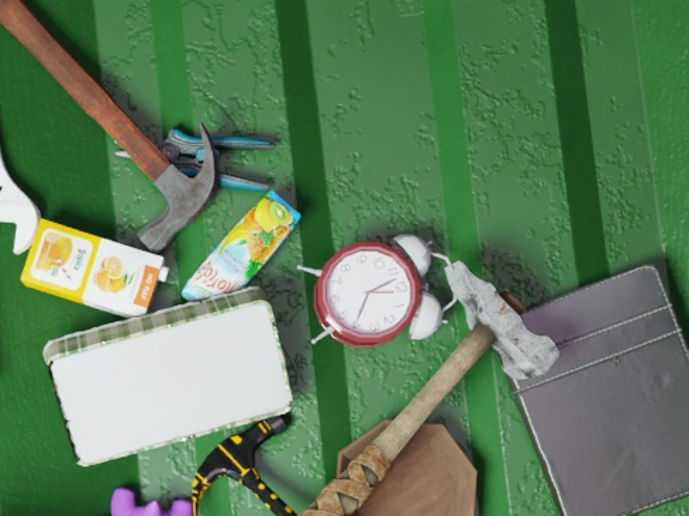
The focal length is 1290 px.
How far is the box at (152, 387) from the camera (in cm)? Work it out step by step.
Edges: (59, 406), (281, 347)
Physical size: about 20.3 cm
Size in pixels = sqrt((281 - 59)^2 + (406 - 347)^2) = 230 px
Distance = focal length * physical size / size in pixels = 1290 * 20.3 / 230 = 113.9 cm
